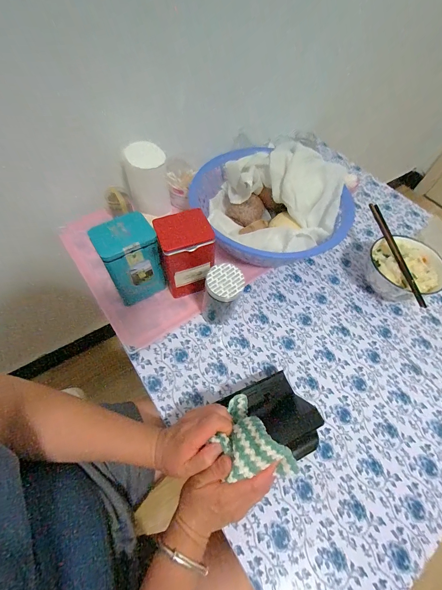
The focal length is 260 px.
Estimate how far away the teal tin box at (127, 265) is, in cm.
42.7
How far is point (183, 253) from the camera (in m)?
0.404
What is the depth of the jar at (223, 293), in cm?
42.3
